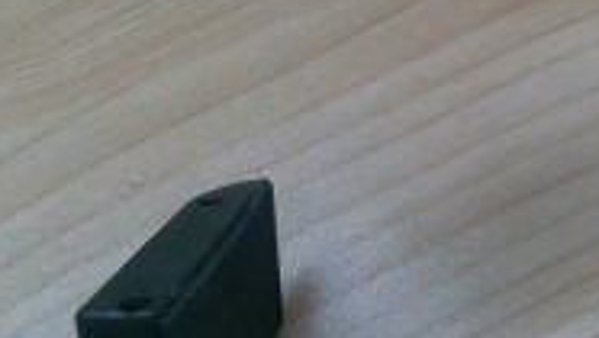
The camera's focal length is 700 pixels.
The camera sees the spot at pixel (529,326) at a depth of 10.2 centimeters.
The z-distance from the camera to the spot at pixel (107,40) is 14.3 centimeters.
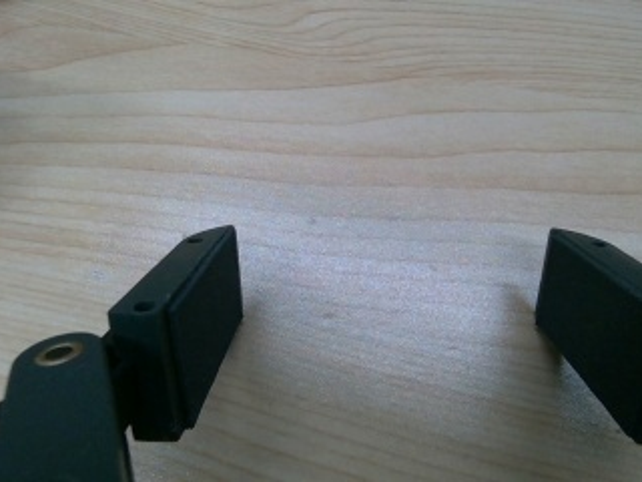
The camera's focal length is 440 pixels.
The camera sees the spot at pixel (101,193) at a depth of 12.4 centimeters.
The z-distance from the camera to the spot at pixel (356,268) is 10.8 centimeters.
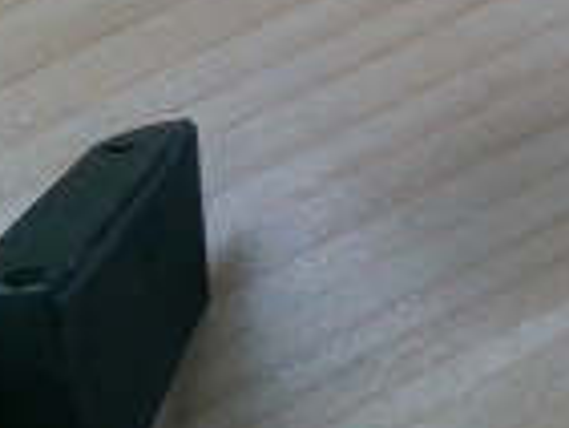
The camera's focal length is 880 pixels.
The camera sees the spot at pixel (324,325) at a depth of 10.8 centimeters.
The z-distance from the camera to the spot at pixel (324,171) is 11.6 centimeters.
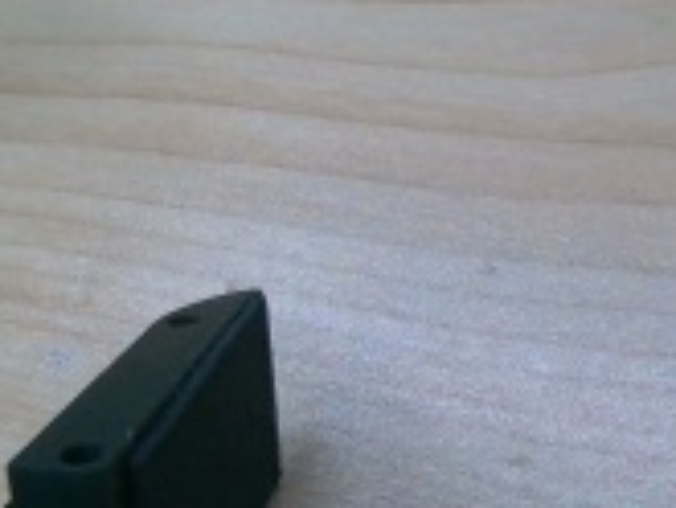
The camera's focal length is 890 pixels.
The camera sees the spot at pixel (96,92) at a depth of 14.2 centimeters.
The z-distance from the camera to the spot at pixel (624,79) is 12.8 centimeters.
